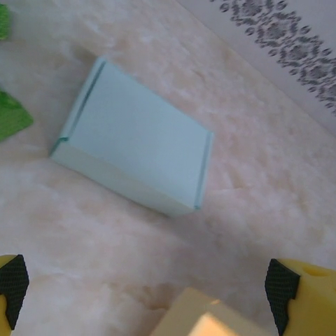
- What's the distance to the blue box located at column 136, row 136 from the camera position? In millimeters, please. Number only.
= 263
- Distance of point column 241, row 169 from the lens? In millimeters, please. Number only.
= 414
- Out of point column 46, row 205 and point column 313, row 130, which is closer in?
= point column 46, row 205
